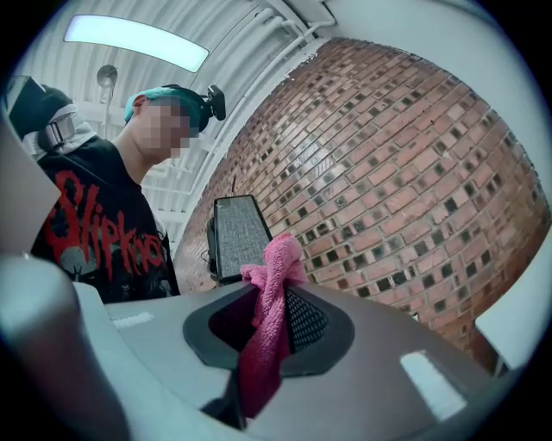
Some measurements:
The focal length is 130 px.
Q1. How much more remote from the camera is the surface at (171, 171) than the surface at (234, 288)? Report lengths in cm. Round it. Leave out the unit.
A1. 135

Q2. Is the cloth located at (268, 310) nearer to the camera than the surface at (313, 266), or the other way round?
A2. cloth located at (268, 310)

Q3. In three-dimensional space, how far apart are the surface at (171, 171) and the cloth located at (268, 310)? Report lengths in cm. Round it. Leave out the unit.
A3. 204

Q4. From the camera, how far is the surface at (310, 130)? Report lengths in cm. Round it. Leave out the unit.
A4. 63

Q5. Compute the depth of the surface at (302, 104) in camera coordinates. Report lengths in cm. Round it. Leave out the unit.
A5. 67

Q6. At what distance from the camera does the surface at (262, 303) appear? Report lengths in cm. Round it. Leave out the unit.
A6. 9

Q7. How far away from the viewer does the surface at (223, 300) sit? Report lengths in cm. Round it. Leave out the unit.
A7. 7

